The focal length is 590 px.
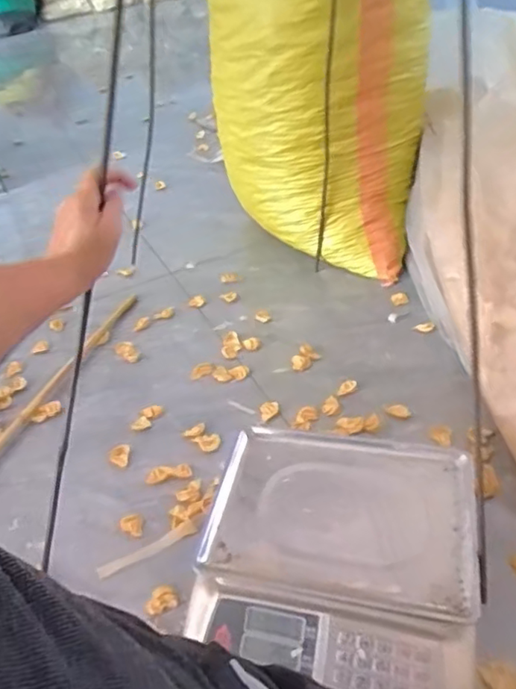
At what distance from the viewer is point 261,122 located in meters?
1.235

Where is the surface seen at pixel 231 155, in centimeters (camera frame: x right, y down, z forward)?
(-6.2, -44.2, 136.6)

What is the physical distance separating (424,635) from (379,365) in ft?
1.824

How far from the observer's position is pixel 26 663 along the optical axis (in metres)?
0.175

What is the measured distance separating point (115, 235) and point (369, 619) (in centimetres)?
52.6

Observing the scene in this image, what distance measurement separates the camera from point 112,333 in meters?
1.324

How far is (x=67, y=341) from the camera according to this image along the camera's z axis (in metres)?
1.342

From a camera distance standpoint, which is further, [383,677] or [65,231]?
[383,677]

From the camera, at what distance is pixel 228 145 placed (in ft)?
4.429

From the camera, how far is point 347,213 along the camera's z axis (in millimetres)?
1318

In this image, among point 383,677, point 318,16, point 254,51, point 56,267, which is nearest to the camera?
point 56,267

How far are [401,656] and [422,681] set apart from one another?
0.031 m

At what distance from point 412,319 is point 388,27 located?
0.582 meters

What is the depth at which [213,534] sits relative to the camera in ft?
2.598

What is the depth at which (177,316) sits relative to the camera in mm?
1362

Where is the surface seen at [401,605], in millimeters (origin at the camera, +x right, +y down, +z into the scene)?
(168, 303, 716)

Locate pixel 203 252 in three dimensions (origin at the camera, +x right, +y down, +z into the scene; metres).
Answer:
(-0.141, -0.240, 1.540)

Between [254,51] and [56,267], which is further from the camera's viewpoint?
[254,51]

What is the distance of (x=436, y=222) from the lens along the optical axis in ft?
3.673

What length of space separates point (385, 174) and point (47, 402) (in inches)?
34.32

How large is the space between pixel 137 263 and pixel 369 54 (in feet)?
2.417

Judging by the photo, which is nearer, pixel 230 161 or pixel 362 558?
pixel 362 558

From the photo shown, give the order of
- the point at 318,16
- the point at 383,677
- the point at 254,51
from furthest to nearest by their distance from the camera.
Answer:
the point at 254,51, the point at 318,16, the point at 383,677
